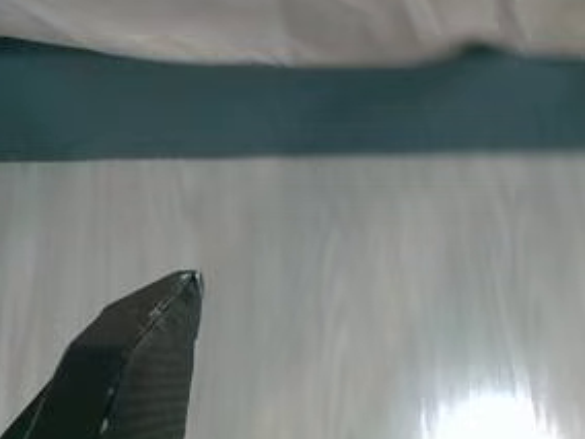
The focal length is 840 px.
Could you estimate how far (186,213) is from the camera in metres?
0.76

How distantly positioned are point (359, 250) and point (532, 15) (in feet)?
0.98

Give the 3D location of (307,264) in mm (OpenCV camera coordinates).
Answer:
(19, 41, 744)

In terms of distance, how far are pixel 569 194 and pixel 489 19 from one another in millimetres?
300

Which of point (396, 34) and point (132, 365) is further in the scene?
point (396, 34)

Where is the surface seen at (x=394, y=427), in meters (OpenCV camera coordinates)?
(0.091, 0.178, 0.695)

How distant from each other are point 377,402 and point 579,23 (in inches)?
14.14

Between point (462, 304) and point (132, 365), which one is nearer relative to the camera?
point (132, 365)

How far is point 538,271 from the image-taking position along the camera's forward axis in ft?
2.42

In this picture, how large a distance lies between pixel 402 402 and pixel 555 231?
0.705 ft

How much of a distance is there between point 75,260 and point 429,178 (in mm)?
329

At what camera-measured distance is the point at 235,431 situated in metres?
0.70

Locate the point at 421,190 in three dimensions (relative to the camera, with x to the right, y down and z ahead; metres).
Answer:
(0.126, -0.027, 0.755)

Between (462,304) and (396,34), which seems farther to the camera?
(462,304)

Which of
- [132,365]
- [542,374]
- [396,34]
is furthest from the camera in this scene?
[542,374]

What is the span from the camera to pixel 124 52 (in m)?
0.56

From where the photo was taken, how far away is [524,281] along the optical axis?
73.6 cm

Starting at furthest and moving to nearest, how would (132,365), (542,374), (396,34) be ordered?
(542,374) > (396,34) > (132,365)

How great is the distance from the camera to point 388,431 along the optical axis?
2.277 ft

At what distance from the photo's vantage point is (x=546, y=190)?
0.76 m

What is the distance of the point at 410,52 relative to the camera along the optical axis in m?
0.54

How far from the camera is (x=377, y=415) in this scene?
70.0 centimetres

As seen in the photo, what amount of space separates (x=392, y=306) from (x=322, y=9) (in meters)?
0.31
